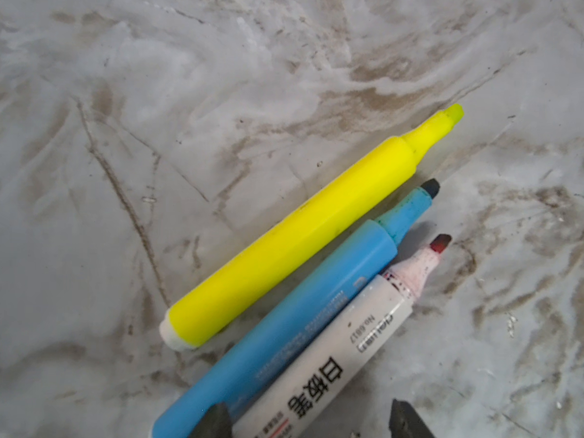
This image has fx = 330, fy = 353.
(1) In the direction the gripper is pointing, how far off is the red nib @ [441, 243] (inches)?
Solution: approximately 1.5 inches
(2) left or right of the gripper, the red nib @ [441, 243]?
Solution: right
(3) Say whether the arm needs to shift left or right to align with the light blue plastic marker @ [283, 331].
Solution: left
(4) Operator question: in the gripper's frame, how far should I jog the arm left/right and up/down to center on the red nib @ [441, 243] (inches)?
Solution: 1.7 inches right; 1.3 inches up
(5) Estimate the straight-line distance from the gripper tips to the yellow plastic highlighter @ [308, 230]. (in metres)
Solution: approximately 0.053 metres
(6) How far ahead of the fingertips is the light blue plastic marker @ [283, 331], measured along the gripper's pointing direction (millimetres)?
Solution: approximately 16 millimetres
